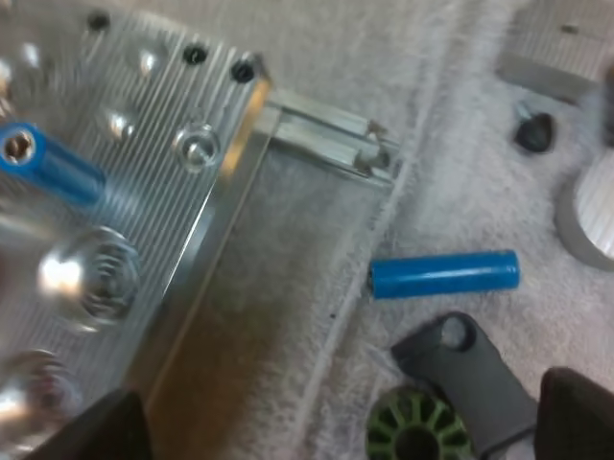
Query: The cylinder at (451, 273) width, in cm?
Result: 1.7 cm
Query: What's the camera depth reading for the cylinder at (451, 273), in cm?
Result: 25.2 cm
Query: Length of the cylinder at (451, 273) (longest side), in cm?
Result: 6.4 cm
